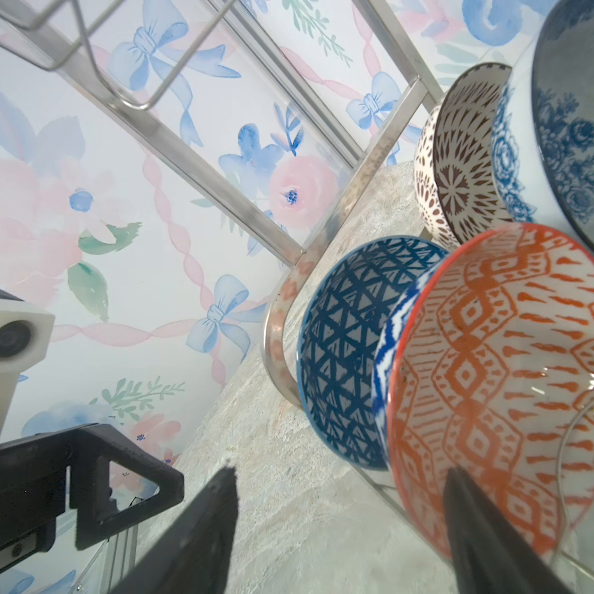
Please indicate whether the gripper jaws are to the right or left of the red-orange patterned bowl seen at x=512, y=347 in the image.
=> left
Horizontally in the photo, is the path from the red-orange patterned bowl seen at x=512, y=347 to the blue floral bowl seen at x=357, y=295 to the right or to the left?
=> left
